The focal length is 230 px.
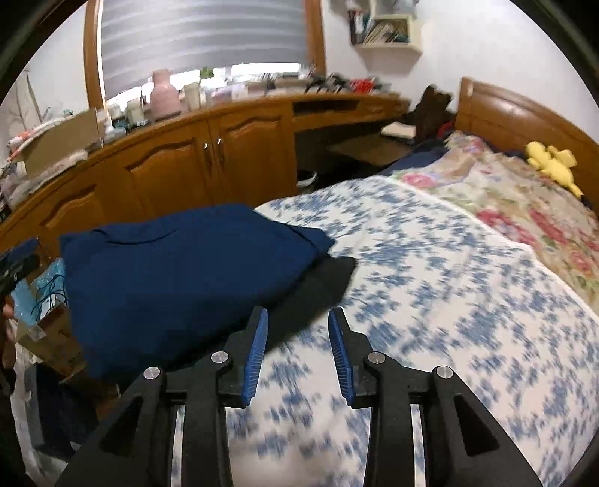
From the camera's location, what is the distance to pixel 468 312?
24.4 centimetres

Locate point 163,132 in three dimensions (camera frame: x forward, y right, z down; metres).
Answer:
(0.568, -0.429, -0.391)

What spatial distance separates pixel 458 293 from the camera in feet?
0.893

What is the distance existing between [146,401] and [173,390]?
1.2 centimetres

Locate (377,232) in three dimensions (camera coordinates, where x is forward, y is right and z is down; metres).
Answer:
(0.393, 0.138, -0.042)

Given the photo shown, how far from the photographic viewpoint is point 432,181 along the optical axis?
0.617m

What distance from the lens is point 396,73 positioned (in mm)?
1260

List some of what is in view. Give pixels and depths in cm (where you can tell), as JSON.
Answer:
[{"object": "blue-and-white floral bedspread", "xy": [431, 270], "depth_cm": 31.3}, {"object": "black cloth", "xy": [322, 285]}, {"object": "garment", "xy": [180, 281]}]

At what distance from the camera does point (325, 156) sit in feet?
3.666

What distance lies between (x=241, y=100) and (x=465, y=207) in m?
0.814

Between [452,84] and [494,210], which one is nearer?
[494,210]

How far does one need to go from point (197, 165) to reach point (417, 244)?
0.710m

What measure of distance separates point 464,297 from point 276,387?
274 millimetres

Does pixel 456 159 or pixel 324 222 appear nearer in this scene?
pixel 324 222

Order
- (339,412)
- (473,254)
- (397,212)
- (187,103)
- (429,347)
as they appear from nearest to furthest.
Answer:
(339,412) < (429,347) < (473,254) < (397,212) < (187,103)

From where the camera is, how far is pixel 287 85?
3.350 feet

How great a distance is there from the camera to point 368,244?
0.369 meters

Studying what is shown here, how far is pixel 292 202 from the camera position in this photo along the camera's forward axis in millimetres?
497
